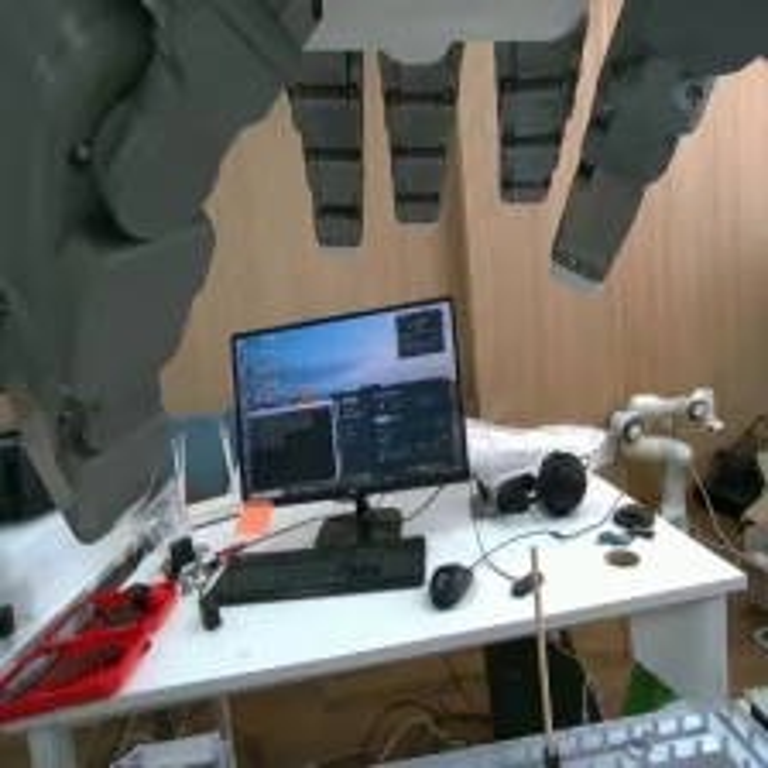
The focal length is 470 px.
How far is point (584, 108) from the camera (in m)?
2.60
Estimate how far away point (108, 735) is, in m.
1.68
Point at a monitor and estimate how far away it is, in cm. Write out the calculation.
Location: (361, 406)
Opposite edges: (237, 434), (462, 413)
Size in pixels = √((462 − 237)² + (434 − 413)²) = 226 px
True size ≈ 54.1 cm
Depth = focal length × true size ÷ size in pixels = 470 × 54.1 ÷ 226 = 112.5 cm
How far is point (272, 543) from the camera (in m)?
1.15
